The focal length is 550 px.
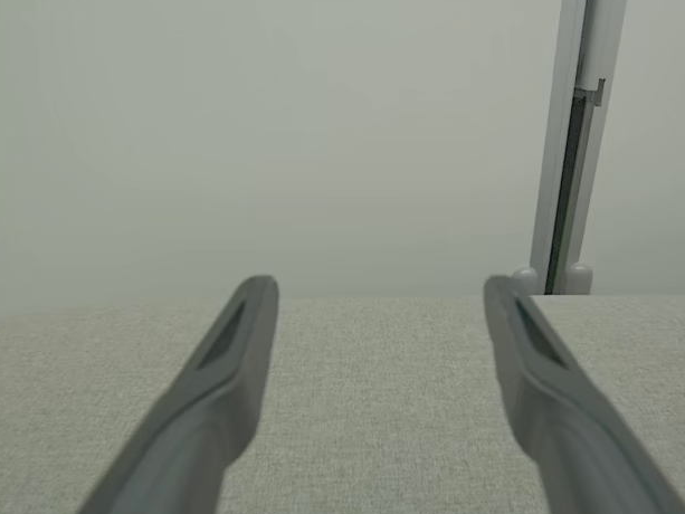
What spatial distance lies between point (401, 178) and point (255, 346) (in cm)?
66.3

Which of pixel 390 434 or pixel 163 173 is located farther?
pixel 163 173

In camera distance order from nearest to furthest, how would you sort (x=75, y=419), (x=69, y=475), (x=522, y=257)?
1. (x=69, y=475)
2. (x=75, y=419)
3. (x=522, y=257)

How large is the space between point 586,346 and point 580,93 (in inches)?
18.52

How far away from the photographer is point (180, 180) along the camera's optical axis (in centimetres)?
75.1

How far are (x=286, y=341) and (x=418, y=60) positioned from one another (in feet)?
1.43

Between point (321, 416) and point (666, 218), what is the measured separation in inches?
26.33

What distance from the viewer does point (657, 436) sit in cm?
27.4

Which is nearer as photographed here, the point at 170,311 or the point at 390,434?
the point at 390,434

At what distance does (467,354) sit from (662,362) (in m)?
0.13

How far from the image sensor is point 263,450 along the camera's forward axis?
0.29 m

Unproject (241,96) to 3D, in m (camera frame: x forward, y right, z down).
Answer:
(0.707, -0.122, -0.200)

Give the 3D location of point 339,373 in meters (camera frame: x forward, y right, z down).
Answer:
(0.354, -0.001, 0.077)

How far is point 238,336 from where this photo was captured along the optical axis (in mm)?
90

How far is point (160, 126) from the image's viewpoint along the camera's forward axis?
725 mm

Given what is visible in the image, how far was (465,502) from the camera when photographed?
0.25 meters

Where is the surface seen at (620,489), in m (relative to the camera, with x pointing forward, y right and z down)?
(0.059, 0.033, 0.028)

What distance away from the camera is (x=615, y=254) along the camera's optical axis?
2.533ft

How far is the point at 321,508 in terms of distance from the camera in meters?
0.25

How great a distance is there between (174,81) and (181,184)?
0.429 ft

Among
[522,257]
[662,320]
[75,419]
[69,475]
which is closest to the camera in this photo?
[69,475]

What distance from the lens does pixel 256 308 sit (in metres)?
0.10

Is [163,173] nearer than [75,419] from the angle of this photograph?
No
